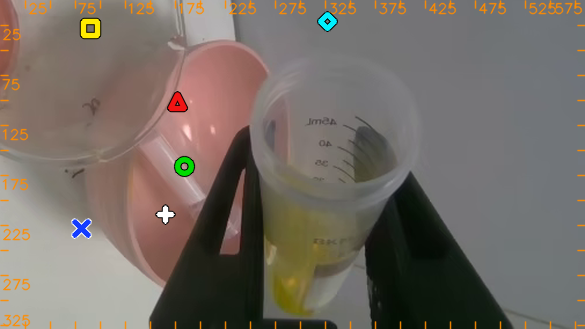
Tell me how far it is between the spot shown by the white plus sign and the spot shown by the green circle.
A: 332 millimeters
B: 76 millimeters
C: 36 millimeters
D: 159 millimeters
C: 36 millimeters
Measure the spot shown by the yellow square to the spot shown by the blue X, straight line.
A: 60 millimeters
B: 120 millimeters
B: 120 millimeters
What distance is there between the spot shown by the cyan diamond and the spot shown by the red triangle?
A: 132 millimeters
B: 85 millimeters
A: 132 millimeters
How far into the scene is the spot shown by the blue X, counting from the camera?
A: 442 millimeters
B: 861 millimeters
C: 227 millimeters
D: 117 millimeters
C: 227 millimeters
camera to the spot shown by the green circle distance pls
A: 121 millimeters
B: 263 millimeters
B: 263 millimeters
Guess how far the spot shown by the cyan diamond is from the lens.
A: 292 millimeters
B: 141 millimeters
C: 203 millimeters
A: 292 millimeters
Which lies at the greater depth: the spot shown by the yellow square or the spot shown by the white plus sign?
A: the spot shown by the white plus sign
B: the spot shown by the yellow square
A: the spot shown by the white plus sign
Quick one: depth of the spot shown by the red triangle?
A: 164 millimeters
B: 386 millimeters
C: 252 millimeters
C: 252 millimeters
